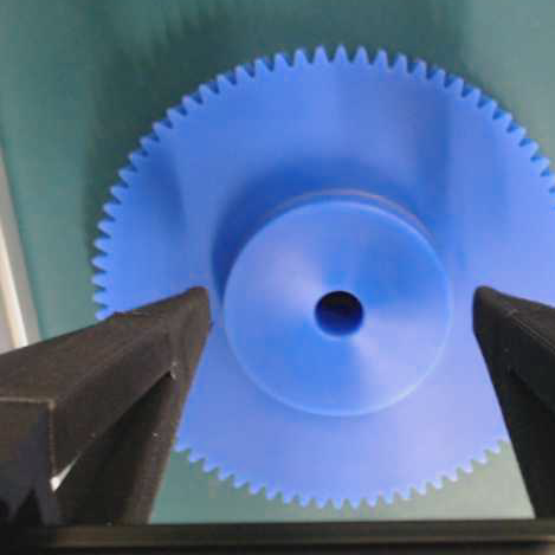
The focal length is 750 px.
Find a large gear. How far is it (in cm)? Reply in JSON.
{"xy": [337, 176], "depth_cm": 18.6}
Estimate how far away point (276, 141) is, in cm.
18.4
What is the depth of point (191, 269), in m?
0.19
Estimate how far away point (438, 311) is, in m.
0.19
